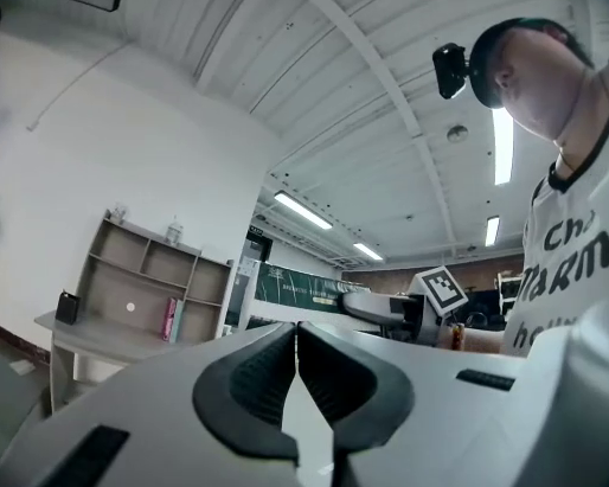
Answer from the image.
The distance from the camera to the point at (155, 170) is 98 centimetres.
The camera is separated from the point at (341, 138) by 187 centimetres.
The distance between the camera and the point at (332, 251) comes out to 483 centimetres.
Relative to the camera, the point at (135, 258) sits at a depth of 85 centimetres.
